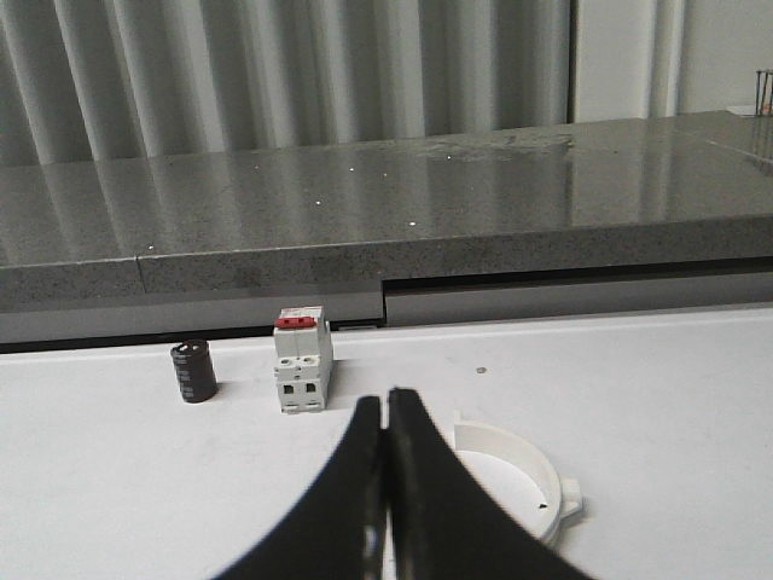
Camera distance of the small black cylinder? 0.494 m
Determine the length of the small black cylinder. 0.052 m
